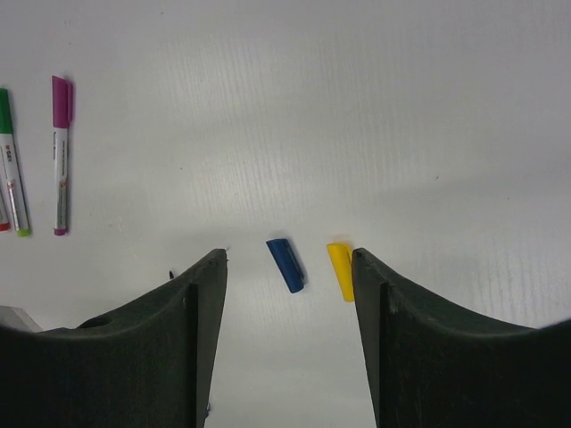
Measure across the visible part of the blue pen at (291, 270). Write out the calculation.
True size ~ 4.0 cm
Edge pixels: (276, 239), (301, 290)
Apparent size = sqrt((301 - 276)**2 + (290 - 239)**2) = 57 px
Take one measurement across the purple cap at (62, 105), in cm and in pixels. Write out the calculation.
True size ~ 4.0 cm
Edge pixels: (62, 78), (62, 127)
Apparent size = 127 - 78 = 49 px
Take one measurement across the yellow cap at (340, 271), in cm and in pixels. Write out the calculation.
True size ~ 3.5 cm
Edge pixels: (339, 242), (342, 293)
Apparent size = sqrt((342 - 339)**2 + (293 - 242)**2) = 51 px
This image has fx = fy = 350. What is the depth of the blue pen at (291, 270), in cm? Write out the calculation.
Depth = focal length * true size / apparent size = 350 * 4.0 / 57 = 24.6 cm
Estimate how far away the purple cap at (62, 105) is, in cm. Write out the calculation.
Depth = focal length * true size / apparent size = 350 * 4.0 / 49 = 28.6 cm
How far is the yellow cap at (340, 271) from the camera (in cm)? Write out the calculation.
Depth = focal length * true size / apparent size = 350 * 3.5 / 51 = 24.0 cm
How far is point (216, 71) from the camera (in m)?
0.248
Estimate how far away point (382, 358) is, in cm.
10.1
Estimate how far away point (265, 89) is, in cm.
23.8
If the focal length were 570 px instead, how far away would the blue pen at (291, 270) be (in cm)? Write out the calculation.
Depth = focal length * true size / apparent size = 570 * 4.0 / 57 = 40.0 cm
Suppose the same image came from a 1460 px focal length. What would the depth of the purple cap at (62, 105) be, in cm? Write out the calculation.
Depth = focal length * true size / apparent size = 1460 * 4.0 / 49 = 119.2 cm
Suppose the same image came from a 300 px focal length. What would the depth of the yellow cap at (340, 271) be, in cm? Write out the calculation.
Depth = focal length * true size / apparent size = 300 * 3.5 / 51 = 20.6 cm
